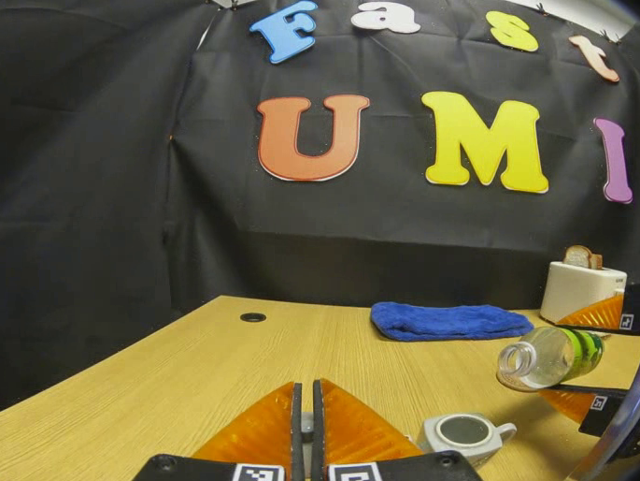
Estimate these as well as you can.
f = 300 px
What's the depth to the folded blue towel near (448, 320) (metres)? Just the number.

0.533

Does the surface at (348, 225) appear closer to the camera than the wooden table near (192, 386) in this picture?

no

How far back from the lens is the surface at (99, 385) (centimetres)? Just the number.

23.8

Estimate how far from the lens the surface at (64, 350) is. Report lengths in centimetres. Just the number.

49.4

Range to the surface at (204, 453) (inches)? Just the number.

2.9

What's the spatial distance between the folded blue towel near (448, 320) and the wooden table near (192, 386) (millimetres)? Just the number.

475

